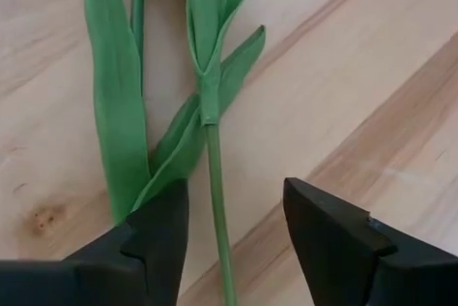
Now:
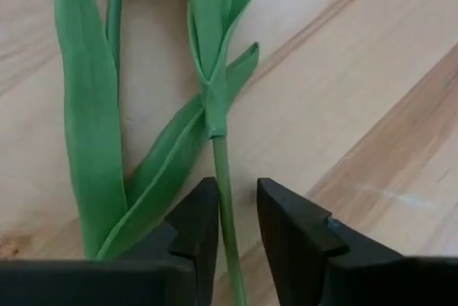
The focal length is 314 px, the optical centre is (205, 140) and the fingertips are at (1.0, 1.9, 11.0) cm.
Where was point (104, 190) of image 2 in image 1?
[131, 164]
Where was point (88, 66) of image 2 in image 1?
[116, 51]
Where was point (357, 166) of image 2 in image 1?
[360, 145]
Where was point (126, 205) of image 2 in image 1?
[150, 177]
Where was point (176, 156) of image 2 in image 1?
[189, 136]
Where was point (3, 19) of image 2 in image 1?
[33, 5]
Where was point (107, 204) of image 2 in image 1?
[134, 177]
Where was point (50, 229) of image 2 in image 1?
[82, 199]
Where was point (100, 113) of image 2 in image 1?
[126, 97]
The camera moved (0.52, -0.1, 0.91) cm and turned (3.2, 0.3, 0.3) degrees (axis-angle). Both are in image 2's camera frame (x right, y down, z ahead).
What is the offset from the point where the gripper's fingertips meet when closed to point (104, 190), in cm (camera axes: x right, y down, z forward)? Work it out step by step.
Match in image 1: (131, 164)
Lens distortion: small
Without the rotation = (131, 164) rotated by (-3.2, -0.3, -0.3) degrees = (129, 182)
Parallax in x = 129 - 104 = 25 px
Pixels from centre = 129 - 205 = -76 px
Depth = (focal length * move right - pixels from centre * move ahead) / parallax = (314 * 0.52 - (-76) * 0.91) / 25 = (163.28 - (-69.16)) / 25 = 232.44 / 25 = 9.3 cm
Right of the camera = (x - centre x) * depth / focal length = (104 - 205) * 9.3 / 314 = -3.0 cm
Down from the camera = (y - centre y) * depth / focal length = (190 - 140) * 9.3 / 314 = 1.5 cm
Offset = (right, down, depth) - fingertips = (-3.0, 1.5, 9.3) - (1.0, 1.9, 11.0) = (-4.0, -0.4, -1.7) cm
Would closing now pinch that exact spot? maybe
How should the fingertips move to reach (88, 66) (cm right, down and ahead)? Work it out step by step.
Match in image 1: (116, 51)
Lens distortion: small
Without the rotation = (116, 51) rotated by (-3.2, -0.3, -0.3) degrees = (115, 70)
Parallax in x = 115 - 88 = 27 px
Pixels from centre = 115 - 205 = -90 px
Depth = (focal length * move right - pixels from centre * move ahead) / parallax = (314 * 0.52 - (-90) * 0.91) / 27 = (163.28 - (-81.9)) / 27 = 245.18 / 27 = 9.1 cm
Right of the camera = (x - centre x) * depth / focal length = (88 - 205) * 9.1 / 314 = -3.4 cm
Down from the camera = (y - centre y) * depth / focal length = (66 - 140) * 9.1 / 314 = -2.1 cm
Offset = (right, down, depth) - fingertips = (-3.4, -2.1, 9.1) - (1.0, 1.9, 11.0) = (-4.4, -4.0, -1.9) cm
Would closing now pinch that exact spot? no
